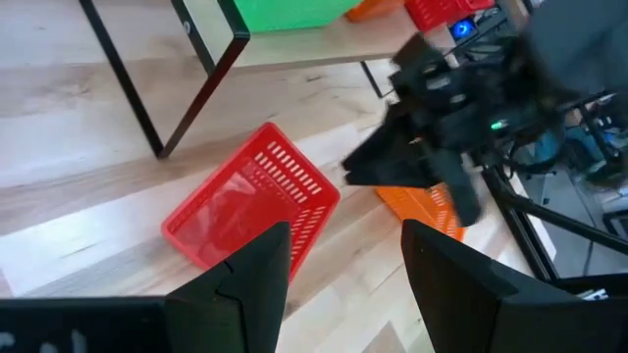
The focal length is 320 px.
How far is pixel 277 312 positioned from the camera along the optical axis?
0.085m

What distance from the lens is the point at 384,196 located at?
0.475 metres

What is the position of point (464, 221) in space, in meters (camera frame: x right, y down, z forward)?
(0.105, 0.029, 0.224)

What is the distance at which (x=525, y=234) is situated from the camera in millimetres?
708

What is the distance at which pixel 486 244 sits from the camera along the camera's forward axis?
2.032ft

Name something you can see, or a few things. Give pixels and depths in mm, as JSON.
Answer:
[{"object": "shelf", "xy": [293, 49], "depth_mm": 248}, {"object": "red basket", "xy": [249, 212], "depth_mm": 342}]

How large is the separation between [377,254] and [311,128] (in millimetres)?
194

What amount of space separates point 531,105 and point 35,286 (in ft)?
1.273

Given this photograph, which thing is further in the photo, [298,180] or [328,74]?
[328,74]

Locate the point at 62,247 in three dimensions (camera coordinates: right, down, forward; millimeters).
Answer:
(-193, 52, 239)

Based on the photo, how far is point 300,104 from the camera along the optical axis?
441 mm

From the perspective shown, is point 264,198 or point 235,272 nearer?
point 235,272

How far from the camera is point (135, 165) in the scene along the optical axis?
0.289 metres

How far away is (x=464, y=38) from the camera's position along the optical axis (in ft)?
6.871

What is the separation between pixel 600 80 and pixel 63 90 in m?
0.391

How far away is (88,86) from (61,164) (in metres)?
0.078

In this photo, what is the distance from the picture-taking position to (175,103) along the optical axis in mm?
331

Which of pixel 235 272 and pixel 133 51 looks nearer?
pixel 235 272
